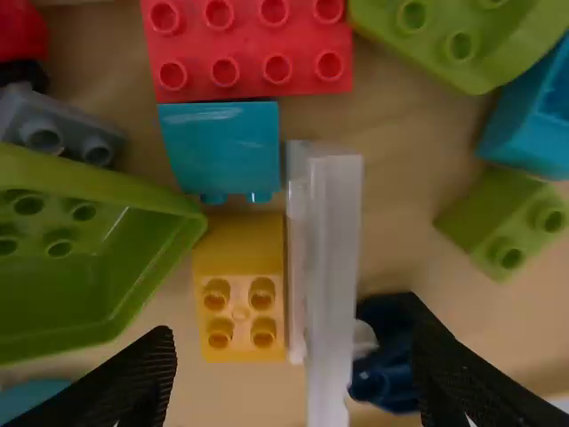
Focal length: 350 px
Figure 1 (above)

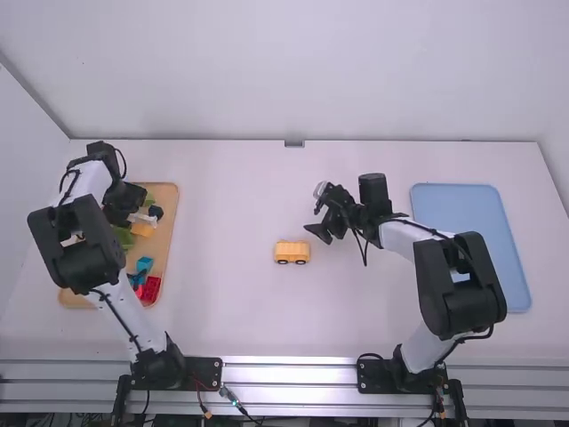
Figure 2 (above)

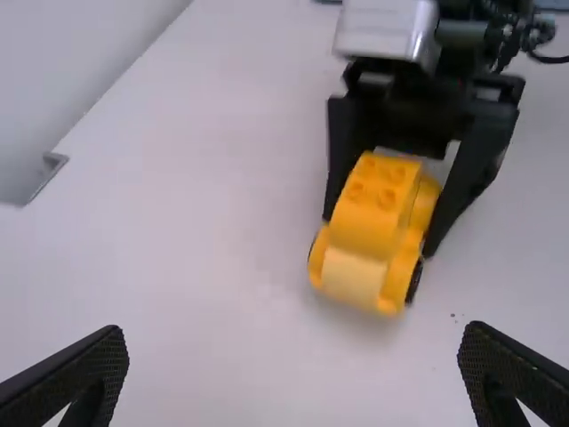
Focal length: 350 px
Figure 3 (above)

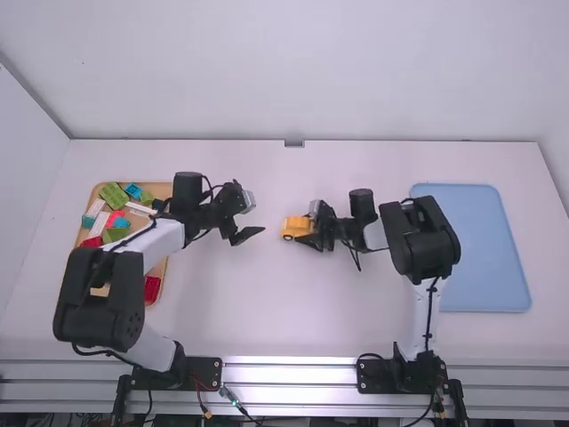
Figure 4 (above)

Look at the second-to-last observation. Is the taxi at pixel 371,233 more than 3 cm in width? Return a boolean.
true
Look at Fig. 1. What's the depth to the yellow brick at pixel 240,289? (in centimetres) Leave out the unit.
12.0
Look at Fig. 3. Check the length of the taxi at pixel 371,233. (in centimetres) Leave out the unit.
8.5
